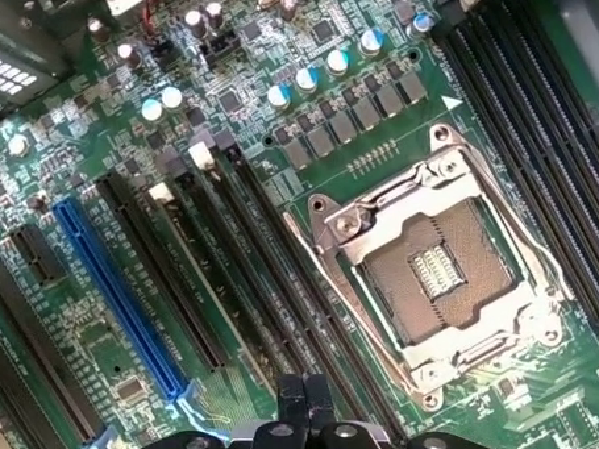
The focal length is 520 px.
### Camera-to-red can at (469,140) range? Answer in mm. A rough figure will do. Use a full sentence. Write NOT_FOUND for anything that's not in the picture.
NOT_FOUND

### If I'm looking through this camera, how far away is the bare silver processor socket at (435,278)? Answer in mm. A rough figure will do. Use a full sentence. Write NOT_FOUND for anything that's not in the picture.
The camera sees the bare silver processor socket at (435,278) at a depth of 213mm.

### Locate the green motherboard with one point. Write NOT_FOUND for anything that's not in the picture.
(277,119)

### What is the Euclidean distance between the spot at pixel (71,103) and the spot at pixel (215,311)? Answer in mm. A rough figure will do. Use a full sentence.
From the spot at pixel (71,103) to the spot at pixel (215,311) it is 102mm.

